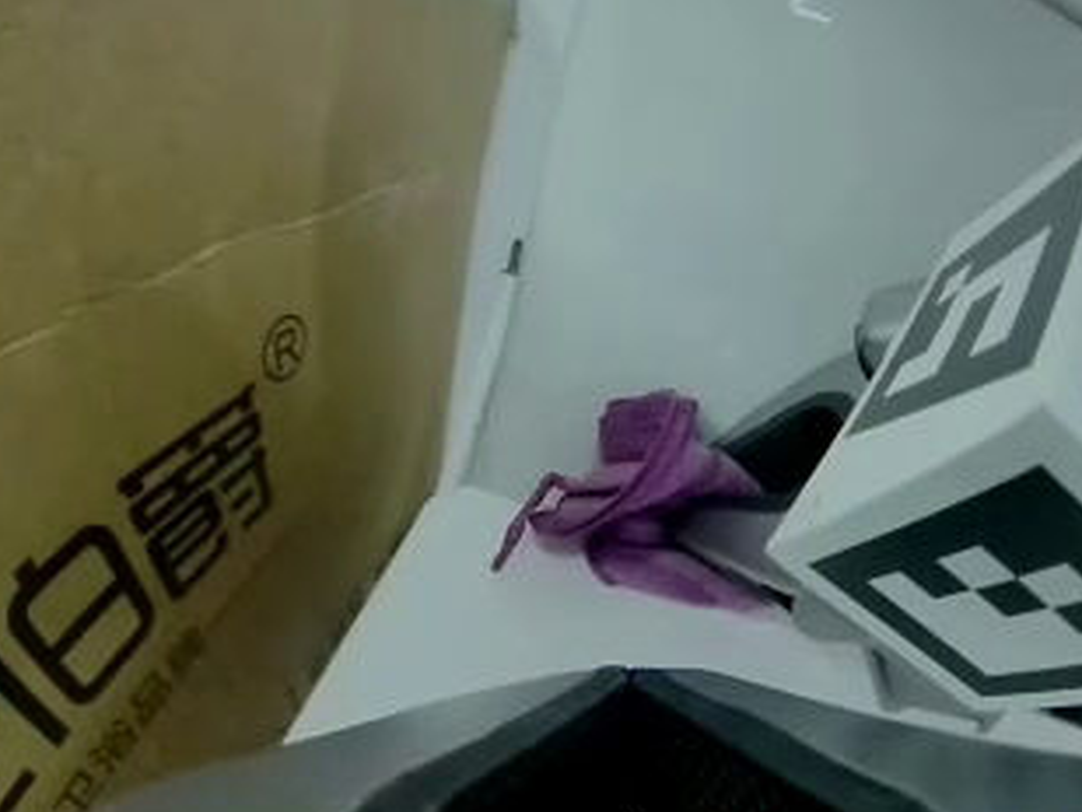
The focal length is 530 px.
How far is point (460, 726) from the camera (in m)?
0.078
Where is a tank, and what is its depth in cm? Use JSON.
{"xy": [817, 54], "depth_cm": 16.0}
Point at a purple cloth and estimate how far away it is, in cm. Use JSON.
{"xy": [656, 470], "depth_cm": 19.2}
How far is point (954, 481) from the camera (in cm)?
6.1
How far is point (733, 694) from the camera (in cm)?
9.2
